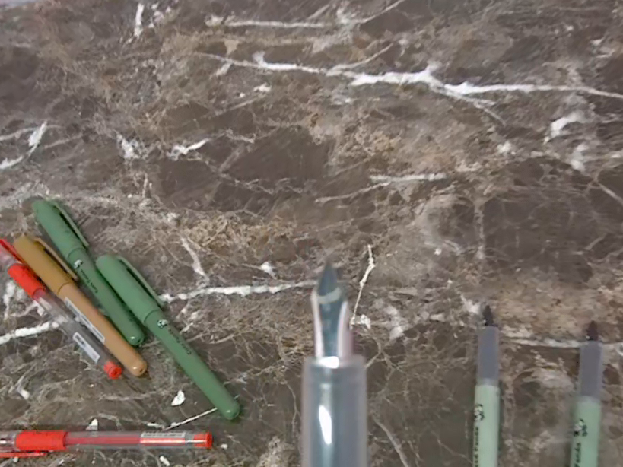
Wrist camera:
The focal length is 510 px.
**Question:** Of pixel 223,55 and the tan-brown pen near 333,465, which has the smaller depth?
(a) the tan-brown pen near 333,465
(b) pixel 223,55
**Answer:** (a)

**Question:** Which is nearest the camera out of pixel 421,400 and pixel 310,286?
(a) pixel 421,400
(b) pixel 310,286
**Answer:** (a)

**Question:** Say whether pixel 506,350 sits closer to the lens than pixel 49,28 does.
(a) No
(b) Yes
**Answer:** (b)

